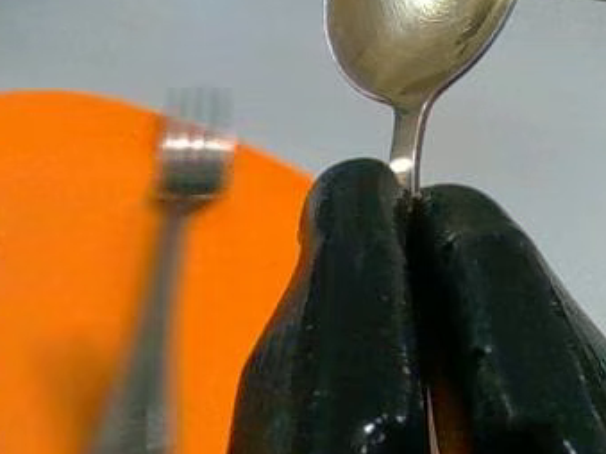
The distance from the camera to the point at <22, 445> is 16.3 cm.
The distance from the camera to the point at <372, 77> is 12.4 cm.
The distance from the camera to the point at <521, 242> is 7.7 cm.
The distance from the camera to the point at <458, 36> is 11.8 cm.
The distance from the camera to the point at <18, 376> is 17.9 cm.
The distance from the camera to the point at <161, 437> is 16.4 cm.
